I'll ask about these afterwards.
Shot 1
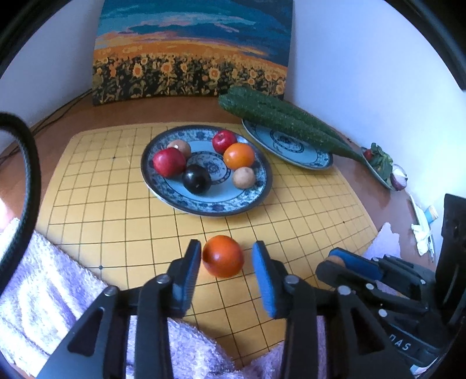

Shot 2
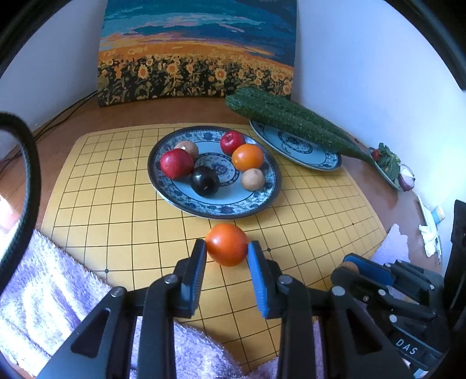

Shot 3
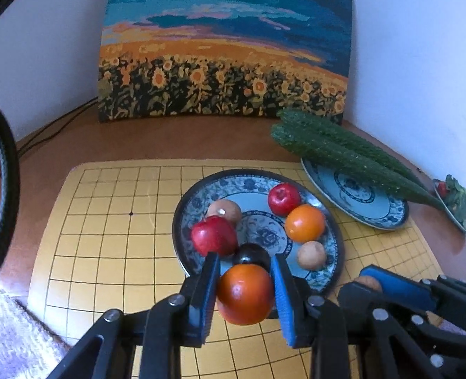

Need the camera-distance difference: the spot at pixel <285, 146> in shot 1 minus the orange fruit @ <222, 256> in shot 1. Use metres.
0.159
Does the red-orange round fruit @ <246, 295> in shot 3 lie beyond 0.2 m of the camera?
Nope.
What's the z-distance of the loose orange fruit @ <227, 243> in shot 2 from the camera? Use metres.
0.118
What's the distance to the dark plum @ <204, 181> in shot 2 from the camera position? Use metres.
0.156
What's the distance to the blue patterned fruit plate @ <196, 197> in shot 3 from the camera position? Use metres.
0.190
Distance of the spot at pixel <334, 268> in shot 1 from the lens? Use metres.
0.110
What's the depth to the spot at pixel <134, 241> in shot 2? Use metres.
0.133
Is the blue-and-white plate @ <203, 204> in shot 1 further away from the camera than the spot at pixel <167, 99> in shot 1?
Nope.
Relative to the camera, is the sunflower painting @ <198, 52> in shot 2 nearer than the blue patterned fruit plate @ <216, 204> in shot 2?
Nope.
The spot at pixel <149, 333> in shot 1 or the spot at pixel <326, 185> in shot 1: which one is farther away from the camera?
spot at pixel <326, 185> in shot 1
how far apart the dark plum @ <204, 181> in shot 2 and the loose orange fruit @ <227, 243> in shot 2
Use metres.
0.062
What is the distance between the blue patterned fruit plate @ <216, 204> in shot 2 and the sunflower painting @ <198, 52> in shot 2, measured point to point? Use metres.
0.344
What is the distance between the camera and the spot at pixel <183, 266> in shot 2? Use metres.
0.093
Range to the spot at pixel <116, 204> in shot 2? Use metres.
0.150
